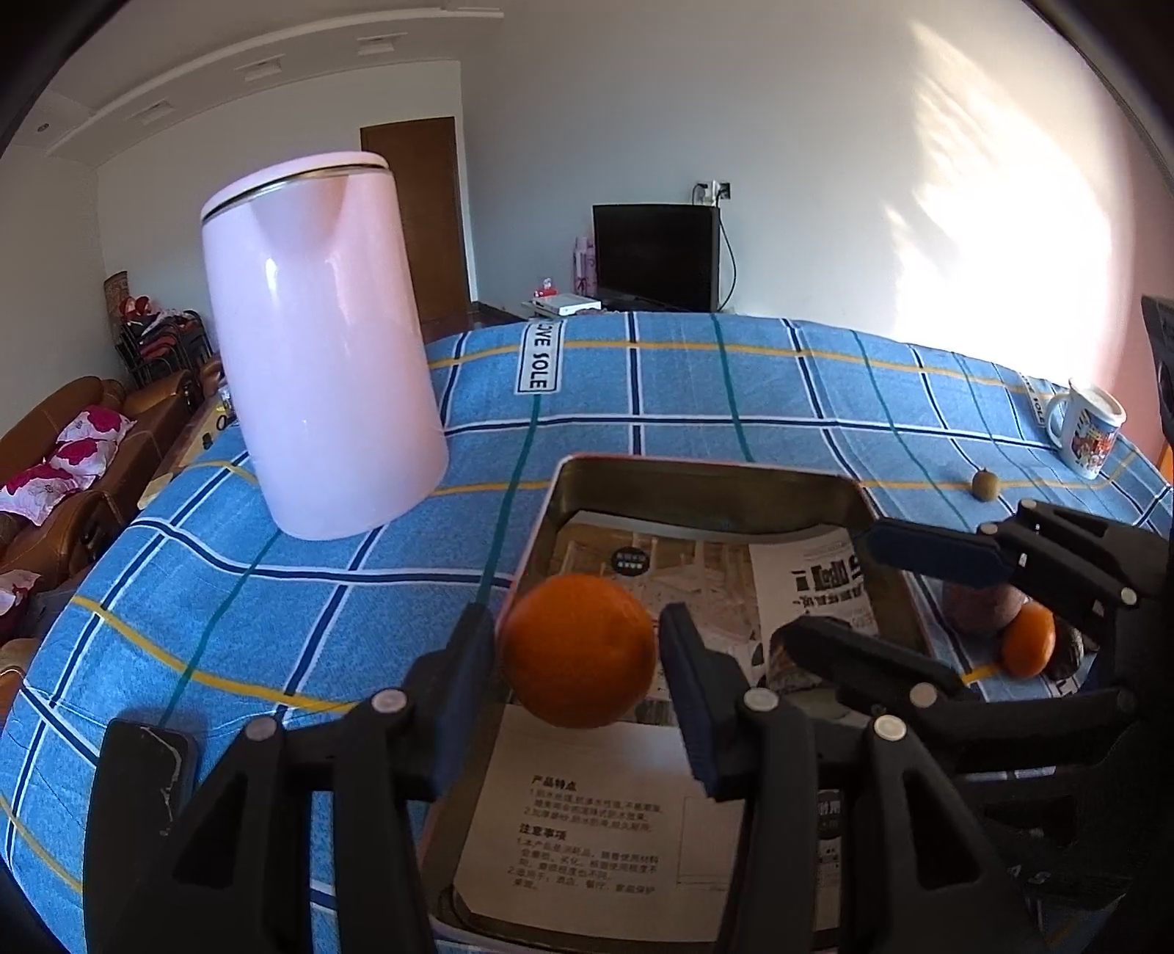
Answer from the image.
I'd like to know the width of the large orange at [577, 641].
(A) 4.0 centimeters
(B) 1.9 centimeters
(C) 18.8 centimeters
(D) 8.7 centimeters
(A)
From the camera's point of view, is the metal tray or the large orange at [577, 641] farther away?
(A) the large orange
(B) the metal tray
(B)
